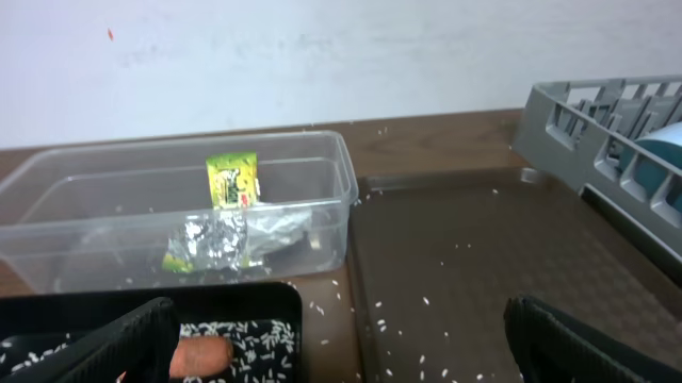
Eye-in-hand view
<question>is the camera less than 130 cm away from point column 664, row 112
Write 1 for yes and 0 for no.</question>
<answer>1</answer>
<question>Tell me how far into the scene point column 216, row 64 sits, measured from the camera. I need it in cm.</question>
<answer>It's about 54.6 cm away.</answer>
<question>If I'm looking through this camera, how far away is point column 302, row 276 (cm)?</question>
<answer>Estimated at 34.8 cm.</answer>
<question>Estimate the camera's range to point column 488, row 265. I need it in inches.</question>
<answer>Estimated at 14.0 in.</answer>
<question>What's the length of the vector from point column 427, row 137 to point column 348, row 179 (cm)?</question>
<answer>Estimated: 31.7 cm.</answer>
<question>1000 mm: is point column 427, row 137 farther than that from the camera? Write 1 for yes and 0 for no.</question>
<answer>0</answer>
